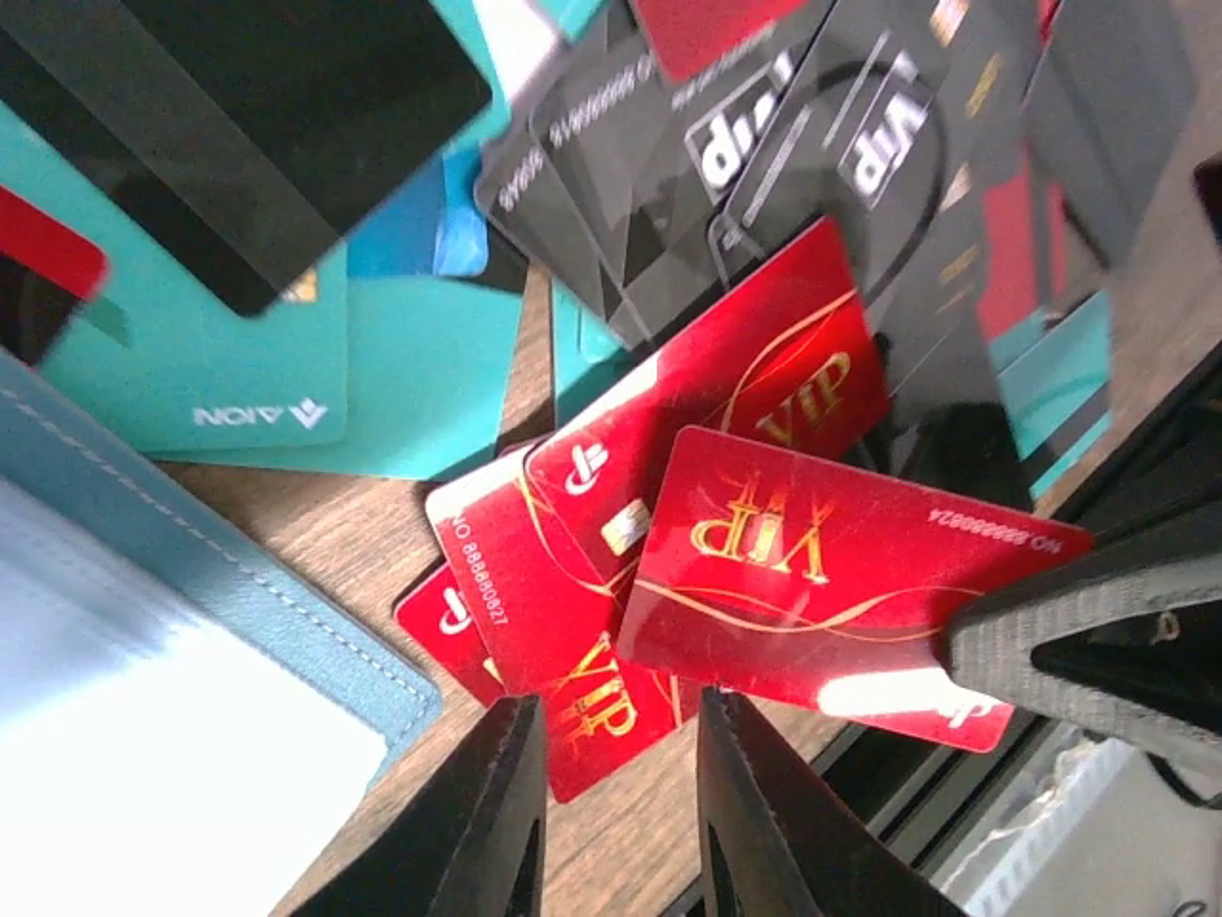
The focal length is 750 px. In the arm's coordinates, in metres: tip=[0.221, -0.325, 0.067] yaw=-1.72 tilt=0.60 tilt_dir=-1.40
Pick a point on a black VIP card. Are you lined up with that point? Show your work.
Black VIP card: at (270, 123)
Going straight down, the gripper lands at: (459, 587)
Error right in the image: about -0.025 m
Error up in the image: about 0.078 m
Image right, in the arm's axes = (cos(yaw), sin(yaw)) = (cos(-1.72), sin(-1.72)) = (-0.149, -0.989)
Image up, in the arm's axes = (-sin(yaw), cos(yaw)) = (0.989, -0.149)
Move = error right * image right + error up * image up = -0.025 * (-0.149, -0.989) + 0.078 * (0.989, -0.149) = (0.081, 0.013) m
New position = tip + move = (0.221, -0.325) + (0.081, 0.013) = (0.302, -0.312) m
Distance to move = sqrt(0.081^2 + 0.013^2) = 0.082 m
Lined up (within 0.02 m)? 0.082 >= 0.02, so no
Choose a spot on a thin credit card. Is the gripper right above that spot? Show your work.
Thin credit card: at (545, 612)
Going straight down, the gripper lands at: (459, 587)
Error right in the image: about 0.018 m
Error up in the image: about -0.009 m
Image right, in the arm's axes = (cos(yaw), sin(yaw)) = (cos(-1.72), sin(-1.72)) = (-0.149, -0.989)
Image up, in the arm's axes = (-sin(yaw), cos(yaw)) = (0.989, -0.149)
Move = error right * image right + error up * image up = 0.018 * (-0.149, -0.989) + (-0.009) * (0.989, -0.149) = (-0.012, -0.016) m
New position = tip + move = (0.221, -0.325) + (-0.012, -0.016) = (0.209, -0.341) m
Distance to move = sqrt((-0.012)^2 + (-0.016)^2) = 0.02000 m
Lined up (within 0.02 m)? 0.02000 >= 0.02, so no
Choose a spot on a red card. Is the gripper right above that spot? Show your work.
Red card: at (799, 581)
Going straight down, the gripper lands at: (459, 587)
Error right in the image: about 0.061 m
Error up in the image: about -0.004 m
Image right, in the arm's axes = (cos(yaw), sin(yaw)) = (cos(-1.72), sin(-1.72)) = (-0.149, -0.989)
Image up, in the arm's axes = (-sin(yaw), cos(yaw)) = (0.989, -0.149)
Move = error right * image right + error up * image up = 0.061 * (-0.149, -0.989) + (-0.004) * (0.989, -0.149) = (-0.013, -0.060) m
New position = tip + move = (0.221, -0.325) + (-0.013, -0.060) = (0.208, -0.385) m
Distance to move = sqrt((-0.013)^2 + (-0.060)^2) = 0.061 m
Lined up (within 0.02 m)? 0.061 >= 0.02, so no
